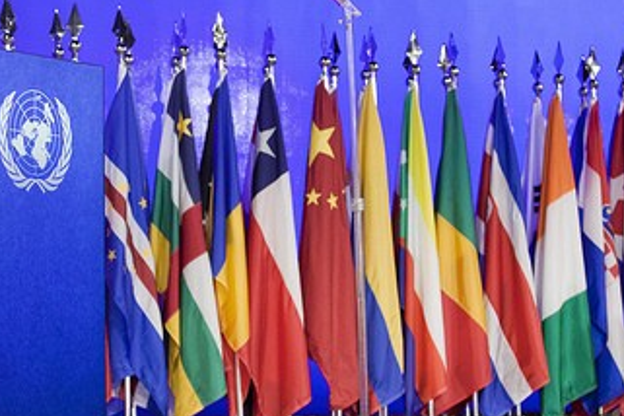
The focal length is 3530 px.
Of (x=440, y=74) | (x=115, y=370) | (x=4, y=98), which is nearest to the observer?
(x=4, y=98)

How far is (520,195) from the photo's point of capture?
18274mm

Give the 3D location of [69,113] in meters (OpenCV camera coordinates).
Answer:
(-0.52, -0.20, 7.53)

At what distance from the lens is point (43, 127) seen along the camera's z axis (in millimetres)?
7404

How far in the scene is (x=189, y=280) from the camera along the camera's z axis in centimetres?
1640

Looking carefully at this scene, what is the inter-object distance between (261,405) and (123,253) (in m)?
1.33

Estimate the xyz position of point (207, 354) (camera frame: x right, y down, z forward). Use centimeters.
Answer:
(-49, 68, 1640)

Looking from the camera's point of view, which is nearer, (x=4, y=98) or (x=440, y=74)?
(x=4, y=98)

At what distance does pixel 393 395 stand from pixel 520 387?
983 mm

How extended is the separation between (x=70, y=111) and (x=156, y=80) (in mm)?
10074

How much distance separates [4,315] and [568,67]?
12957 mm

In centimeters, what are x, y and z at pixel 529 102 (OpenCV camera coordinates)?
(121, -59, 1965)

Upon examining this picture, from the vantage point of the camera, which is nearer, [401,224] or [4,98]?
[4,98]

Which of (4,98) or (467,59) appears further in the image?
(467,59)

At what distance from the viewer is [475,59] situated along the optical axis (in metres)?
19.4

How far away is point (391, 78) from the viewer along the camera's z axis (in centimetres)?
1884

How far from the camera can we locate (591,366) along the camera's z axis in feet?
59.6

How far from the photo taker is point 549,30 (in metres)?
19.9

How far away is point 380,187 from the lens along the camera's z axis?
17.3 metres

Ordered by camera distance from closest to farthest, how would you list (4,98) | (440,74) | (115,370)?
(4,98) < (115,370) < (440,74)

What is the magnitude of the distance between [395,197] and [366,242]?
587mm

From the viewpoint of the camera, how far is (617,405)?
18.5 metres

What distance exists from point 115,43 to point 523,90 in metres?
3.15
